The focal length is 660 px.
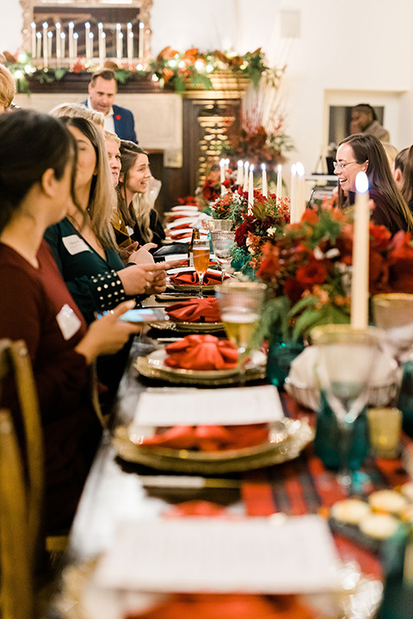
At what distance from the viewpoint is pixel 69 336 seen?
149 cm

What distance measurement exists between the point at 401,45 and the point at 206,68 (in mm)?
2315

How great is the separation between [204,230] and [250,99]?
5215 mm

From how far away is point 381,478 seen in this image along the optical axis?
0.92 metres

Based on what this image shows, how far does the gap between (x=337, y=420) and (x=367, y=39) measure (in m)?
7.76

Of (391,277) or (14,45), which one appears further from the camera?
(14,45)

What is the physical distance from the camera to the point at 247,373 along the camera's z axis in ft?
4.49

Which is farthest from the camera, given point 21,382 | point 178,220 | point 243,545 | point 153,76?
point 153,76

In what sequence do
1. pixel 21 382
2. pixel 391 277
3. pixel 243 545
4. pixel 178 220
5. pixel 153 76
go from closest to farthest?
pixel 243 545 < pixel 21 382 < pixel 391 277 < pixel 178 220 < pixel 153 76

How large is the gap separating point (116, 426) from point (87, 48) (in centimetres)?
855

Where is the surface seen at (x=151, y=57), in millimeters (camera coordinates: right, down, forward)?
(-748, -3455, 8969)

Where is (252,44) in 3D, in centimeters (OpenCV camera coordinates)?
(62, -356, 879)

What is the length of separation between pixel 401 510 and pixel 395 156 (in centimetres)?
384

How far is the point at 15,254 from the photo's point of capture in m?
1.34

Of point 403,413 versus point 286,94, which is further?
point 286,94

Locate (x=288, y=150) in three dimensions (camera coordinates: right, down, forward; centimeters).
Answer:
(96, -186, 765)

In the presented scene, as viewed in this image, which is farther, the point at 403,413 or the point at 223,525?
the point at 403,413

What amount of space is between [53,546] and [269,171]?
21.7 ft

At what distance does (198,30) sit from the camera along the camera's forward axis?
914 centimetres

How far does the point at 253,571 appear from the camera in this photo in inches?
25.1

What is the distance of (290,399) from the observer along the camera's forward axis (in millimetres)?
1270

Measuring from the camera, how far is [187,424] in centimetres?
103

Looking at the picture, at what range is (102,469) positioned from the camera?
0.94 meters
